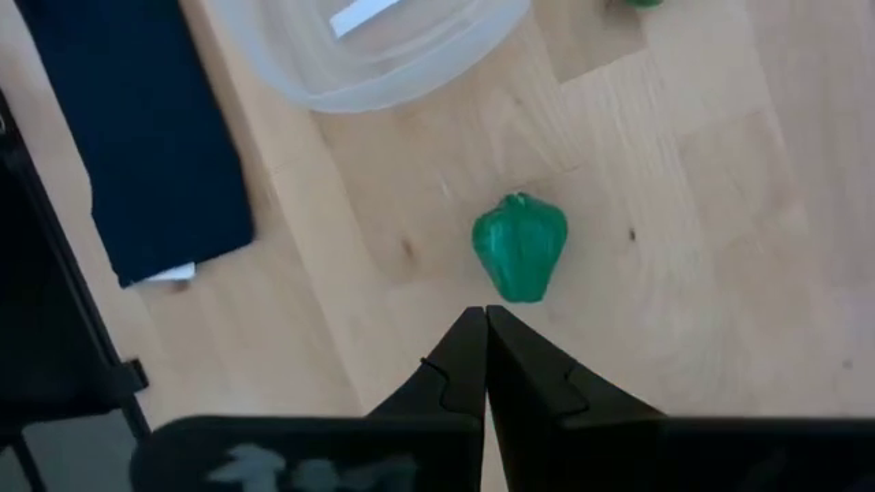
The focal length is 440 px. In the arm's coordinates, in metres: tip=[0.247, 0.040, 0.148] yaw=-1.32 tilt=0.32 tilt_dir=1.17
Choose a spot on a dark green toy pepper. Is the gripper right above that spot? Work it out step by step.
Dark green toy pepper: at (521, 233)
Going straight down, the gripper lands at: (521, 247)
Offset right in the image ≈ 0.000 m
Offset up in the image ≈ 0.007 m
Image right, in the arm's axes = (cos(yaw), sin(yaw)) = (cos(-1.32), sin(-1.32)) = (0.248, -0.969)
Image up, in the arm's axes = (-sin(yaw), cos(yaw)) = (0.969, 0.248)
Move = offset right · image right + offset up · image up = 0.000 · (0.248, -0.969) + 0.007 · (0.969, 0.248) = (0.007, 0.002) m
Goal = tip + move = (0.247, 0.040) + (0.007, 0.002) = (0.254, 0.042) m
Distance to move = √(0.007² + 0.002²) = 0.007 m
Lined up (within 0.02 m)? 0.007 < 0.02, so yes
